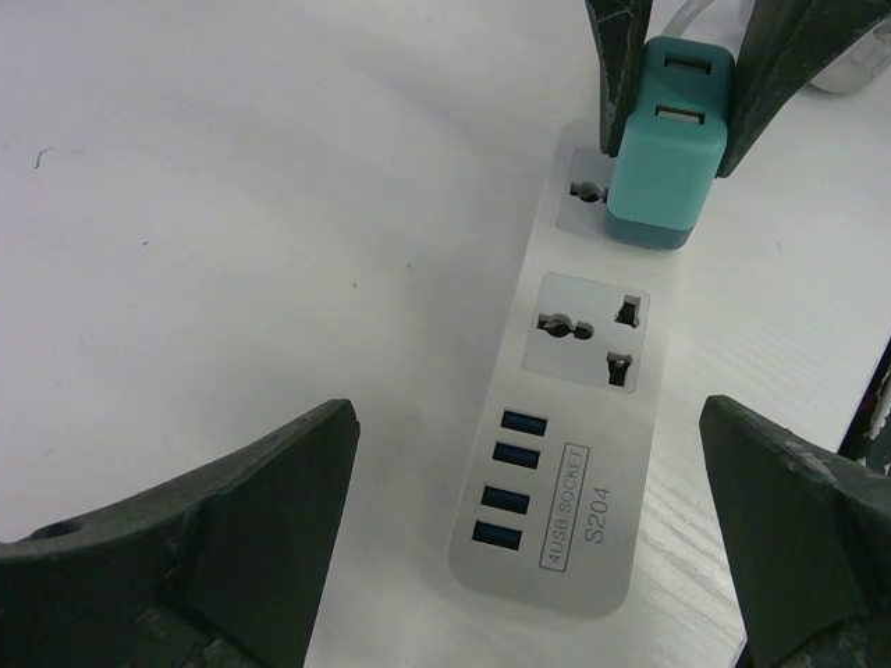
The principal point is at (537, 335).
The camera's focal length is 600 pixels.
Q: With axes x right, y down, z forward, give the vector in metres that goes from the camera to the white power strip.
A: (0.009, 0.035, 0.166)
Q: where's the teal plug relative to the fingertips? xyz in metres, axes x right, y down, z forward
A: (0.035, -0.065, 0.003)
